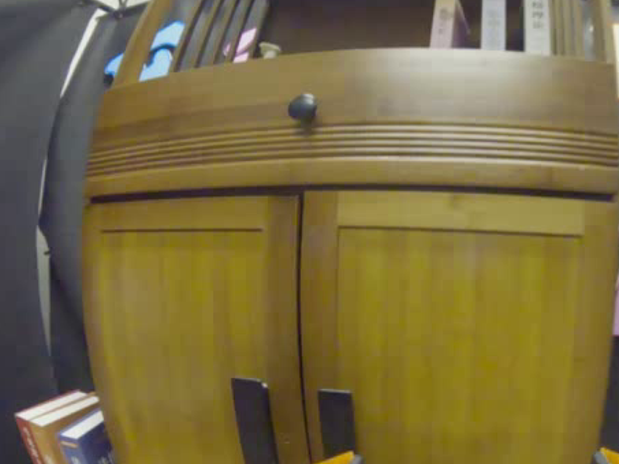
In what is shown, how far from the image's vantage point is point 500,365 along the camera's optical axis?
324mm

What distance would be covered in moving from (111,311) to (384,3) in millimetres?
746

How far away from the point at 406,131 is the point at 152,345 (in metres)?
0.35

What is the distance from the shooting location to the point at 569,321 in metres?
0.30

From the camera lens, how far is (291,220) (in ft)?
1.28

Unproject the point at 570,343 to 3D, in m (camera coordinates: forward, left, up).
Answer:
(0.304, -0.213, -0.105)

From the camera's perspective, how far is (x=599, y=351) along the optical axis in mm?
292

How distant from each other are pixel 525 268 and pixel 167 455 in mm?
465

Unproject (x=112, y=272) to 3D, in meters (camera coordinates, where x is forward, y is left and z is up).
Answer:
(0.461, 0.230, -0.040)

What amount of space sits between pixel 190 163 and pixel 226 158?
0.140 feet

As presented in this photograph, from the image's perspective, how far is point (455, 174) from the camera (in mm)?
342

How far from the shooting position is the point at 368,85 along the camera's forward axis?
376 millimetres

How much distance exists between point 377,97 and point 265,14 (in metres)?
0.59

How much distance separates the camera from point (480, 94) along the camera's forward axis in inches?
13.56

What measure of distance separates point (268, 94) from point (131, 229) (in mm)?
213

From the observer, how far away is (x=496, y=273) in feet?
1.08

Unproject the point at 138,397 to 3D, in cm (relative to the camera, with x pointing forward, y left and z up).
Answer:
(45.7, 21.9, -19.9)

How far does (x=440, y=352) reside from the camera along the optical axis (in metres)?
0.34

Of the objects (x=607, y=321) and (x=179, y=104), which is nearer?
(x=607, y=321)

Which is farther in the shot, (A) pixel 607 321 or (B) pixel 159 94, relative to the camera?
(B) pixel 159 94
